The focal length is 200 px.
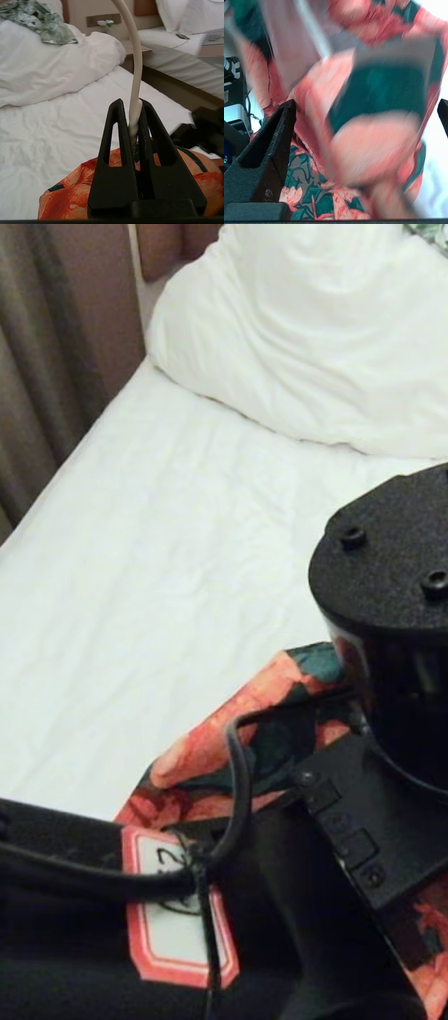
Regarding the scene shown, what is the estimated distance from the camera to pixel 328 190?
359 mm

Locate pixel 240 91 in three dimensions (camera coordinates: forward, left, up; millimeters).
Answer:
(624, 287, 63)

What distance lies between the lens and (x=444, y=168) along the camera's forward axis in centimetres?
30.7

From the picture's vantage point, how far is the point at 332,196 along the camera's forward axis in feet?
1.149

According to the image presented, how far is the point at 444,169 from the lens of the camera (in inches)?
12.02

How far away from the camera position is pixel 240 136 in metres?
0.518

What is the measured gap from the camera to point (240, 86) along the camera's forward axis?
2.083 ft

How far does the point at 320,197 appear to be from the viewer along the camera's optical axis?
14.14 inches

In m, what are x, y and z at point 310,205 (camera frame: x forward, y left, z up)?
(0.358, 0.046, -0.168)

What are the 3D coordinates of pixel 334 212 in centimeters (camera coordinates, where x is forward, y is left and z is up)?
(33.5, 0.3, -17.0)

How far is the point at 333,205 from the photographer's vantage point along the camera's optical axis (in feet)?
1.121

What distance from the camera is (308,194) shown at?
1.207 ft
